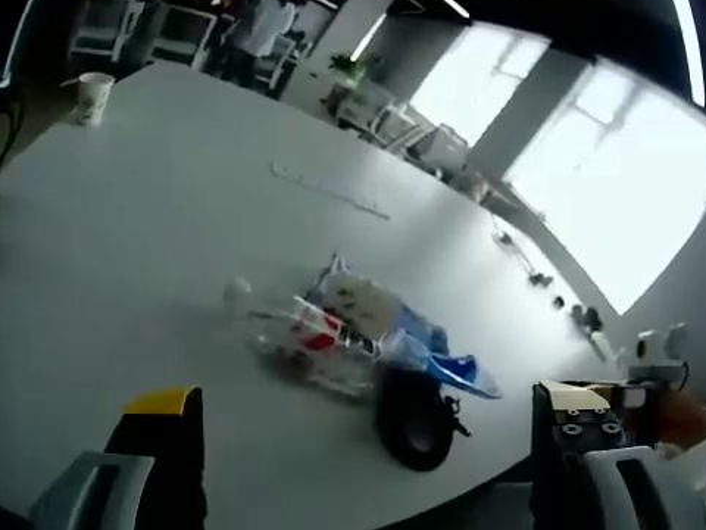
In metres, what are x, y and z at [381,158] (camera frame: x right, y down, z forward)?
(0.108, -0.403, 1.133)

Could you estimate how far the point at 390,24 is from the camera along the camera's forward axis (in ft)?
15.398

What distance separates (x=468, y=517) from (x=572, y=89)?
349.2cm

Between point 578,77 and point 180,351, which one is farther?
point 578,77

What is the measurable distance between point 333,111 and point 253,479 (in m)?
3.523

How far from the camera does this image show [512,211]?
2.487 m

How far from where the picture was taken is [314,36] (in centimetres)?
444.7

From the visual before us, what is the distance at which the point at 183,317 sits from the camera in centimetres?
26.8

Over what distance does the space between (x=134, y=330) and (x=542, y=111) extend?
351.3 cm

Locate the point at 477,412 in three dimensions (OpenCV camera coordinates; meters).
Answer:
(0.178, 0.214, 0.390)

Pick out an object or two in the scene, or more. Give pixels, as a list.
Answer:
- paper cup [94, 97]

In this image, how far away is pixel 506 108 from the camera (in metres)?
2.895

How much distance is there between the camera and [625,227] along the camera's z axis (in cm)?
170.3

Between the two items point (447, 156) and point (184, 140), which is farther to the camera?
point (447, 156)

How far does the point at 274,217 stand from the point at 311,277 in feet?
0.413

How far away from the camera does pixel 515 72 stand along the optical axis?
2.843 m

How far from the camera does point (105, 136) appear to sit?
0.366 meters

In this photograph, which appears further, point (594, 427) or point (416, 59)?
point (416, 59)
